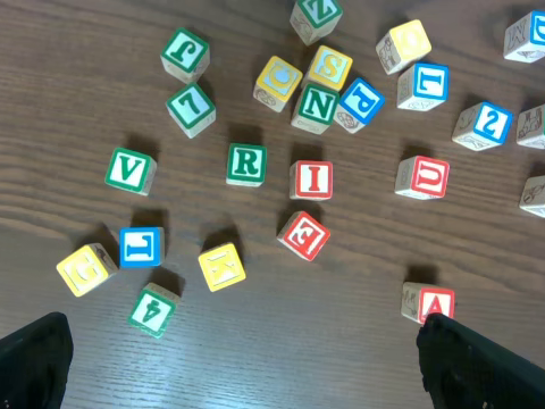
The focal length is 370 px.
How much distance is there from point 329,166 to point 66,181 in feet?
0.733

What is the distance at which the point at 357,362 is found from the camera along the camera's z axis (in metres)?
0.330

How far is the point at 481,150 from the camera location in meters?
0.360

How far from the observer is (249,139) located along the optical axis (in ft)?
1.076

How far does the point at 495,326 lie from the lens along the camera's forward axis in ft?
1.152

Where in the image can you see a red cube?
(304, 235)

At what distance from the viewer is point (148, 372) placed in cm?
30.3

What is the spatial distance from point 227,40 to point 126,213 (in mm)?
179

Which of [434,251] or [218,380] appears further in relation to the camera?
[434,251]

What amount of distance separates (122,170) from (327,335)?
0.731 ft

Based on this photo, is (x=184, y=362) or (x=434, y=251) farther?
(x=434, y=251)

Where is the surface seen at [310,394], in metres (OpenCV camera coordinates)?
(0.032, 0.165, 0.323)

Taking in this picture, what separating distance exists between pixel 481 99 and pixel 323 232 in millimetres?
207

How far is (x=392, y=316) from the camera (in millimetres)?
338

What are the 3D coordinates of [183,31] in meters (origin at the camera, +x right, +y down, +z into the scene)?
(-0.073, -0.141, 0.295)

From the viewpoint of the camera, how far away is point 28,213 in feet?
0.972

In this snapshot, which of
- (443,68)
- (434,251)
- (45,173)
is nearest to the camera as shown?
(45,173)

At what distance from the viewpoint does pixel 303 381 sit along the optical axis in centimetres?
32.2
